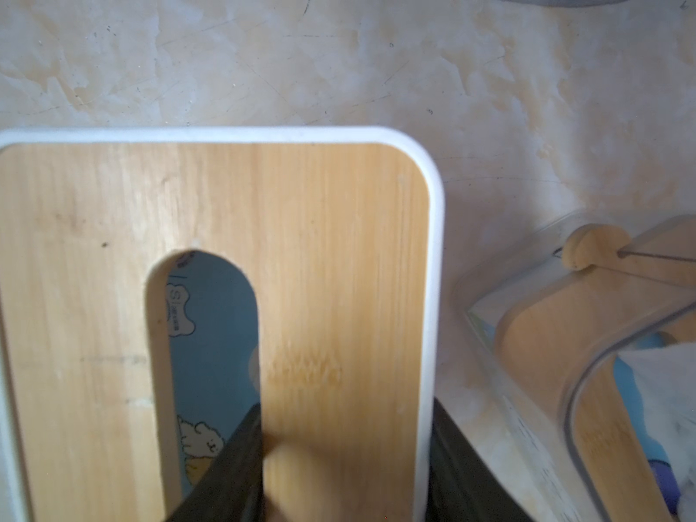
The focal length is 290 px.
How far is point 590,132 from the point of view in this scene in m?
0.178

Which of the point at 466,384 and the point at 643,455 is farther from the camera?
the point at 466,384

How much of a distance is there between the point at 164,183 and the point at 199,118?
125 mm

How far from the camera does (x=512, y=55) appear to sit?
172 mm

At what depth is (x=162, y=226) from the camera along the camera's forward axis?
0.250ft

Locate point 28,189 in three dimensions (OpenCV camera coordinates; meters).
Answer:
(-0.085, -0.018, 0.075)

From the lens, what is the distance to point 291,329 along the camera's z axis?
80mm

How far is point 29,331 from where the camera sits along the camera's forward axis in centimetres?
8.0

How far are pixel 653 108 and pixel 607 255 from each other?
0.125m

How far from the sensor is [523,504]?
21.6cm

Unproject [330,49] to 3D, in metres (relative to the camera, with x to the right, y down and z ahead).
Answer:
(-0.010, -0.116, 0.170)

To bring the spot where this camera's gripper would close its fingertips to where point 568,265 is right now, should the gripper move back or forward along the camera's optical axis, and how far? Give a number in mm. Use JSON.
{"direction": "forward", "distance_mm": 32}

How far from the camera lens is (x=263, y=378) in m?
0.082

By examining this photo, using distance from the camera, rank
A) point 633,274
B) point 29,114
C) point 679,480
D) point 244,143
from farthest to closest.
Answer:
point 29,114 → point 679,480 → point 633,274 → point 244,143

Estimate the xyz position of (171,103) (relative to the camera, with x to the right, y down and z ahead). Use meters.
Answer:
(-0.107, -0.089, 0.173)

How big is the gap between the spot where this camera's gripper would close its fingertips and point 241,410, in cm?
5.2

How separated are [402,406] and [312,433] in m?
0.026

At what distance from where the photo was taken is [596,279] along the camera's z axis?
0.404ft

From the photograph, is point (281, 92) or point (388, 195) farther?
point (281, 92)

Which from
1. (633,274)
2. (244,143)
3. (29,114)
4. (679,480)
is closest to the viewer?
(244,143)

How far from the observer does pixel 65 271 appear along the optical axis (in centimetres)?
7.8

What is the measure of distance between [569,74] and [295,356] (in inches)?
8.42

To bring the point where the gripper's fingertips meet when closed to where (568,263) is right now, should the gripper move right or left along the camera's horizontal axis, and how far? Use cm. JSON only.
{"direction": "right", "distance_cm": 9.6}

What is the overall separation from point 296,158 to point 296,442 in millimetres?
73

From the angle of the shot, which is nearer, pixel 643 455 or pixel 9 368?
pixel 9 368

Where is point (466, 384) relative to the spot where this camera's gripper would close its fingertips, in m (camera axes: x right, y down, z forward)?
(0.082, 0.029, 0.106)

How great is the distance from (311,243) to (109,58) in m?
0.194
